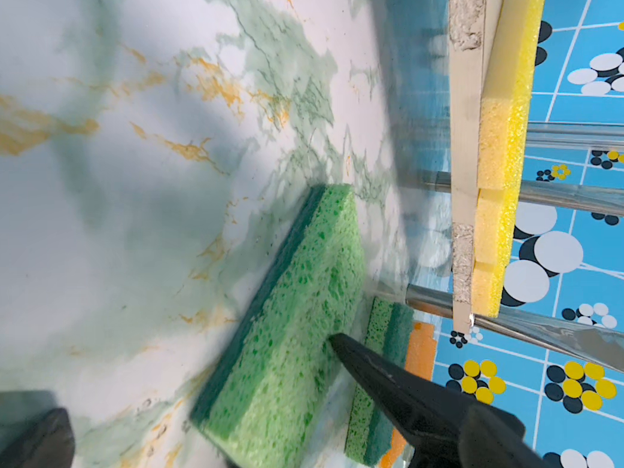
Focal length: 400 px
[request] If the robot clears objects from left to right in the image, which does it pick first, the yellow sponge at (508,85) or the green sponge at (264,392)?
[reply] the green sponge
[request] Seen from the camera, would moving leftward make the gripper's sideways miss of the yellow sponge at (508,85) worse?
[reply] yes
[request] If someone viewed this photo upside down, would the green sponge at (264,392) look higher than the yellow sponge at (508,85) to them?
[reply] yes
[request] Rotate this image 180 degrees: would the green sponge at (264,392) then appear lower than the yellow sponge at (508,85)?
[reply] no
